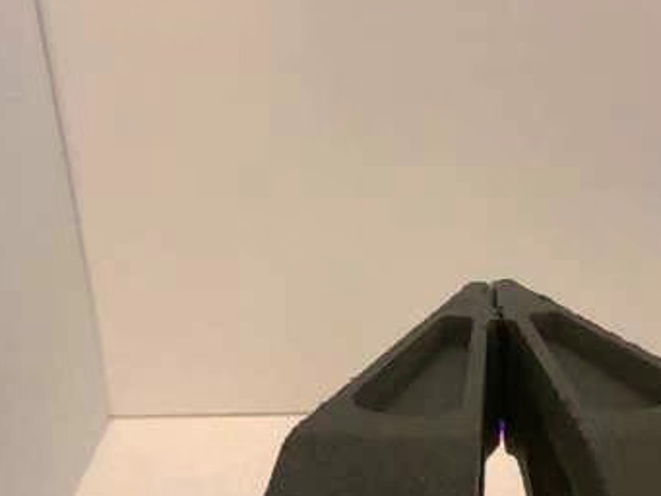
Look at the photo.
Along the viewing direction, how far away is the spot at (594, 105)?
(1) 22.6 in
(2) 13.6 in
(1)

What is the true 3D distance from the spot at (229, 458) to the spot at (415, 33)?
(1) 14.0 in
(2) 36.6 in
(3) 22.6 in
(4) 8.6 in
(1)

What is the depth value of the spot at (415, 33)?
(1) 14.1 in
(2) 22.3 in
(2)

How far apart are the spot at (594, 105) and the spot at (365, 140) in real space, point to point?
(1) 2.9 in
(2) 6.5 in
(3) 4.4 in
(2)

